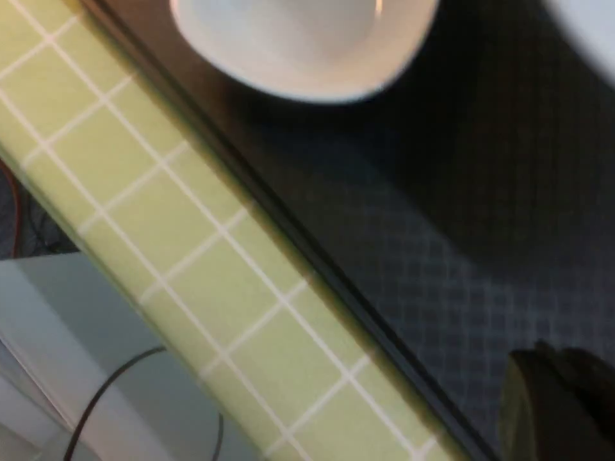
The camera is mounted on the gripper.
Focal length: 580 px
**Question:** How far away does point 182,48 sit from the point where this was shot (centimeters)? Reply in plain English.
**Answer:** In camera coordinates, point 182,48 has a depth of 32.2 cm.

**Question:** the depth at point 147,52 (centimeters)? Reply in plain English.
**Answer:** The distance between the lens and point 147,52 is 32.3 cm.

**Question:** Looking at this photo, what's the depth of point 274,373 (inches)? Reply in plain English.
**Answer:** Relative to the camera, point 274,373 sits at a depth of 11.2 in.

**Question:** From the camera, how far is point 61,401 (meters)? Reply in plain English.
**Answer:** The camera is separated from point 61,401 by 0.520 m.

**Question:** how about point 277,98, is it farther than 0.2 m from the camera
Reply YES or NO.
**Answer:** YES

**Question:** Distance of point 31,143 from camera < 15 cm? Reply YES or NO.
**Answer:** NO

